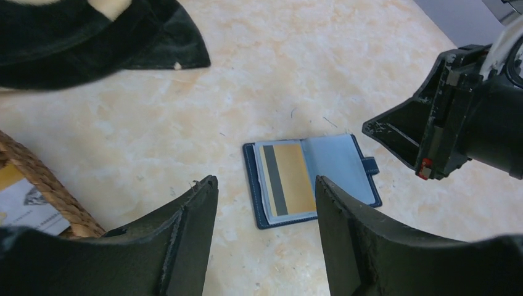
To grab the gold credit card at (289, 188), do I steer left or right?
Right.
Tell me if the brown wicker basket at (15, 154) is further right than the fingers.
No.
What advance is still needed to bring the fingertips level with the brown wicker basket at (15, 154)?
50 millimeters.
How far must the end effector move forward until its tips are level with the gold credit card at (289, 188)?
81 millimeters.
